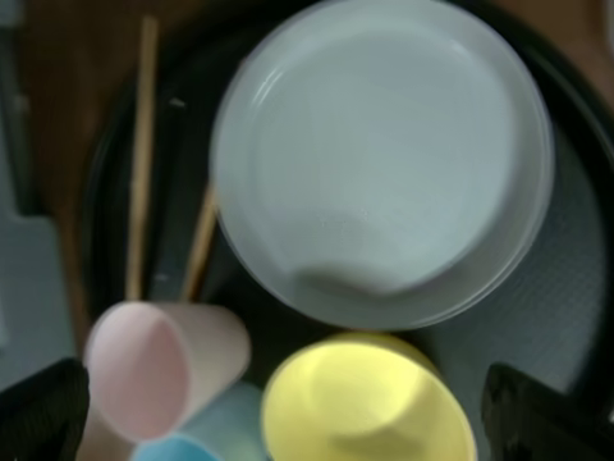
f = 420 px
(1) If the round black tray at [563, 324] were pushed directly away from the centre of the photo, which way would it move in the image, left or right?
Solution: right
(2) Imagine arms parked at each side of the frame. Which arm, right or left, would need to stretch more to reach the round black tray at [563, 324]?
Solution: left
